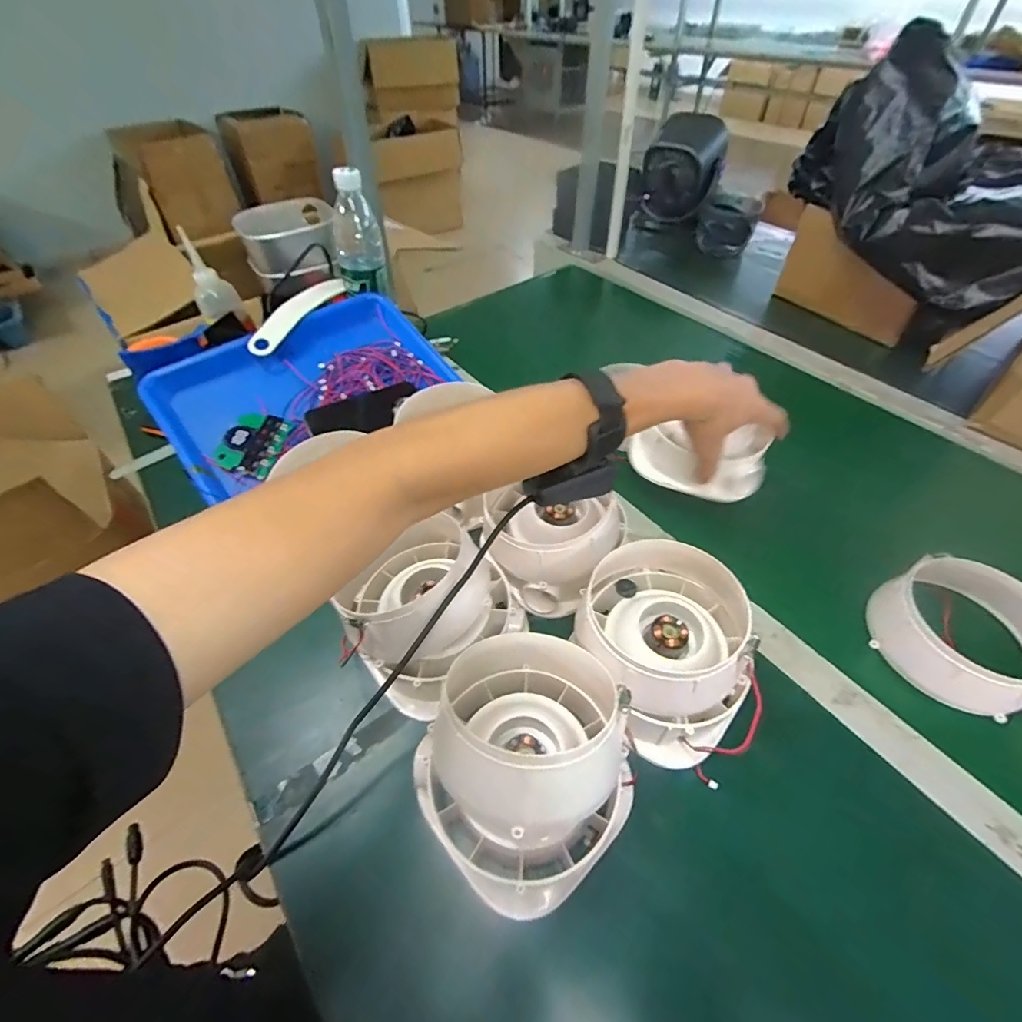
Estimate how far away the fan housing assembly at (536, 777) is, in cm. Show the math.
Opposite edges: (523, 632), (523, 922)
Real span: about 19.9 cm
Apparent span = 922 - 632 = 290 px
Focal length: about 470 px
Distance from the camera = focal length * real span / apparent span = 470 * 19.9 / 290 = 32.3 cm
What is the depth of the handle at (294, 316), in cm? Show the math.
Opposite edges: (250, 353), (341, 279)
Real span: about 16.3 cm
Apparent span = sqrt((341 - 250)^2 + (353 - 279)^2) = 117 px
Distance from the camera = focal length * real span / apparent span = 470 * 16.3 / 117 = 65.5 cm
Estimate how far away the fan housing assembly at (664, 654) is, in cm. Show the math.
Opposite edges: (664, 539), (664, 769)
Real span: about 18.1 cm
Apparent span = 769 - 539 = 230 px
Distance from the camera = focal length * real span / apparent span = 470 * 18.1 / 230 = 37.0 cm
